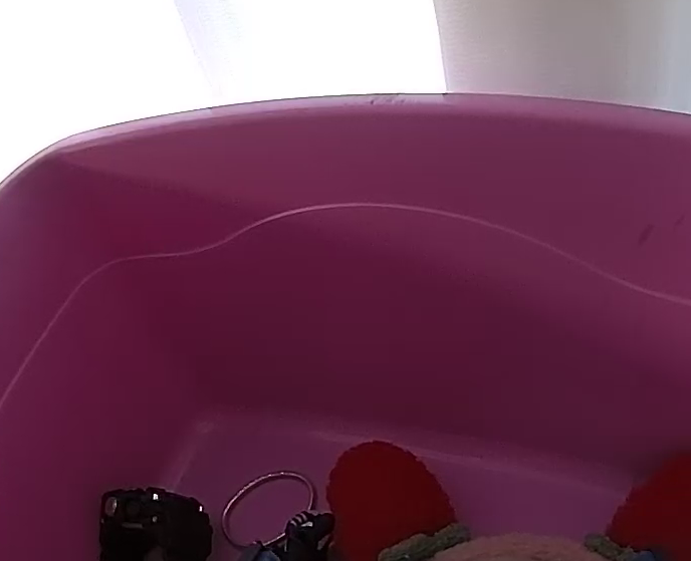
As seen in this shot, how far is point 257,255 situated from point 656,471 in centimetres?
18.9

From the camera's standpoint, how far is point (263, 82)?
0.882ft

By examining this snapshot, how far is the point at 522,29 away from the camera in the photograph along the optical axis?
0.20m

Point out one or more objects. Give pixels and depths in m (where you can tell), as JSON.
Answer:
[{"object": "purple plastic tub", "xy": [454, 212], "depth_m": 0.202}, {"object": "black watch", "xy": [153, 543], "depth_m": 0.279}, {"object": "thin silver ring bangle", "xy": [268, 500]}]

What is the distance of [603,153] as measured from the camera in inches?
6.48

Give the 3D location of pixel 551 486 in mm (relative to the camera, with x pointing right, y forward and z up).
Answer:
(93, 258, -92)

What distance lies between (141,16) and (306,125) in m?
0.14

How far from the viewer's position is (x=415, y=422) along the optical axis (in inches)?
11.20

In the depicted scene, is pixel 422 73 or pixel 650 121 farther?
pixel 422 73

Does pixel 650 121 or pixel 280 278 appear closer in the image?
pixel 650 121

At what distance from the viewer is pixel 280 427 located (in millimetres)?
329

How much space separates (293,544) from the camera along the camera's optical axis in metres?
0.25

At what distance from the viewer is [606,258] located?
185 millimetres

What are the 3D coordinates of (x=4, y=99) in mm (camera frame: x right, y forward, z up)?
(-178, 278, 101)

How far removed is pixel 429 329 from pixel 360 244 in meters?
0.04

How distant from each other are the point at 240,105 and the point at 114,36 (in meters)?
0.12

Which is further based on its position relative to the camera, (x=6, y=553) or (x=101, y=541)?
(x=101, y=541)

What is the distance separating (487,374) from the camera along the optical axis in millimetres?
244
